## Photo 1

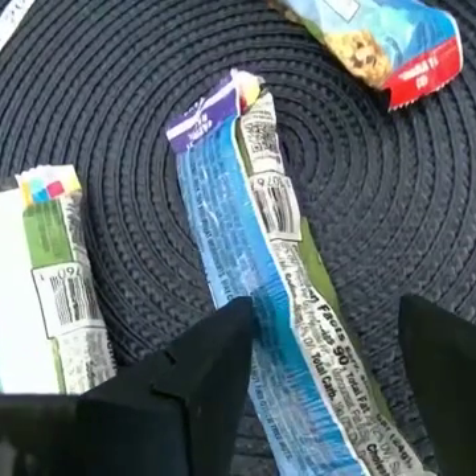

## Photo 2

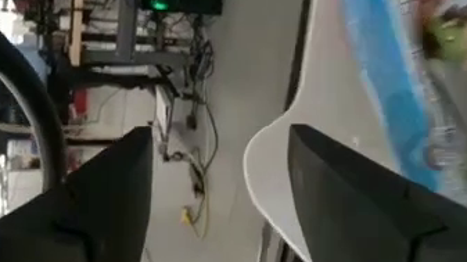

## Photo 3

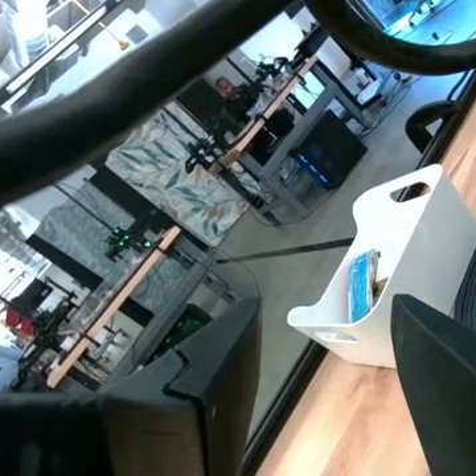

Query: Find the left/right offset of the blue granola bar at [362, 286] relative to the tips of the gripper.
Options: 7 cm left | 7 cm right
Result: 7 cm right
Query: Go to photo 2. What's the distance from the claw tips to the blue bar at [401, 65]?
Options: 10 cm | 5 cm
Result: 10 cm
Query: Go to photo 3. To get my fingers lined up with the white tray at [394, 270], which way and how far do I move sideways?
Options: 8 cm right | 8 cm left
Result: 8 cm right
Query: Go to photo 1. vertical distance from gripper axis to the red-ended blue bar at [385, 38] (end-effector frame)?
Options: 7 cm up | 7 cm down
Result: 7 cm up
